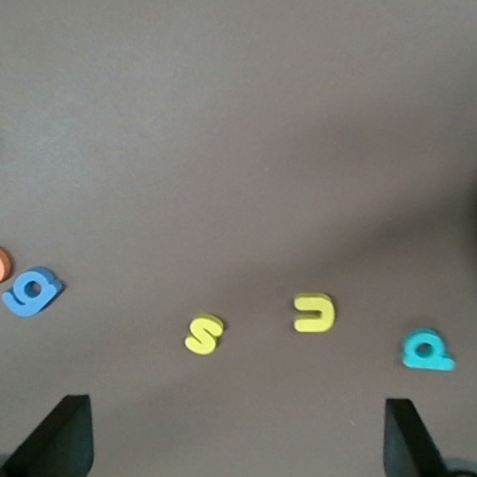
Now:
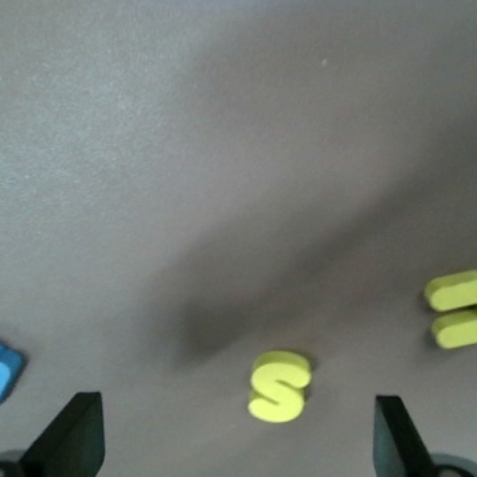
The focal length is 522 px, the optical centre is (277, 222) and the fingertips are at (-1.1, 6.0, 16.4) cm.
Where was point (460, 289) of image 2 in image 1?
[311, 300]
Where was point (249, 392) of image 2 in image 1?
[187, 333]
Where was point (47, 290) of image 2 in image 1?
[88, 251]
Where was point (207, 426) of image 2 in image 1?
[159, 348]
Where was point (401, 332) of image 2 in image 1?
[277, 318]
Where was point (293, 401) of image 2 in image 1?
[210, 343]
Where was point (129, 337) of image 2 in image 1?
[127, 289]
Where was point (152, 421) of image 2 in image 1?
[128, 339]
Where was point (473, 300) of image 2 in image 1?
[317, 308]
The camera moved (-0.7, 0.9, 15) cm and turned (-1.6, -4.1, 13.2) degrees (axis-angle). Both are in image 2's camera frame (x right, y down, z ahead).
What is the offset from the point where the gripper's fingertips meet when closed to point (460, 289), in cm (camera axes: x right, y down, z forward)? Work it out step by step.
Same point in image 1: (311, 300)
Lens distortion: small
Corrected for the turn = (311, 300) rotated by (1.6, 4.1, -13.2) degrees = (364, 272)
Parallax in x = 364 − 460 = -96 px
Pixels from centre = 364 − 277 = 87 px
Depth = (focal length × move right − pixels from centre × move ahead) ÷ parallax = (522 × (-0.7) − 87 × 15) ÷ (-96) = (-365.4 − 1305) ÷ (-96) = -1670.4 ÷ (-96) = 17.4 cm
Right of the camera = (x − centre x) × depth ÷ focal length = (460 − 277) × 17.4 ÷ 522 = 6.1 cm
Down from the camera = (y − centre y) × depth ÷ focal length = (289 − 222) × 17.4 ÷ 522 = 2.2 cm
Offset = (right, down, depth) − fingertips = (6.1, 2.2, 17.4) − (-1.1, 6.0, 16.4) = (7.2, -3.8, 1.0) cm
Is that point where the fingertips would close? no
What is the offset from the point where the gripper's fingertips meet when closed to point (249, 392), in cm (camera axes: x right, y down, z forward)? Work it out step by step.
Same point in image 1: (187, 333)
Lens distortion: small
Corrected for the turn = (187, 333) rotated by (1.6, 4.1, -13.2) degrees = (251, 330)
Parallax in y = 330 − 392 = -62 px
Pixels from centre = 330 − 222 = 108 px
Depth = (focal length × move down − pixels from centre × move ahead) ÷ parallax = (522 × 0.9 − 108 × 15) ÷ (-62) = (469.8 − 1620) ÷ (-62) = -1150.2 ÷ (-62) = 18.6 cm
Right of the camera = (x − centre x) × depth ÷ focal length = (249 − 277) × 18.6 ÷ 522 = -1.0 cm
Down from the camera = (y − centre y) × depth ÷ focal length = (392 − 222) × 18.6 ÷ 522 = 6.1 cm
Offset = (right, down, depth) − fingertips = (-1.0, 6.1, 18.6) − (-1.1, 6.0, 16.4) = (0.1, 0.1, 2.2) cm
Is that point where the fingertips would close? no
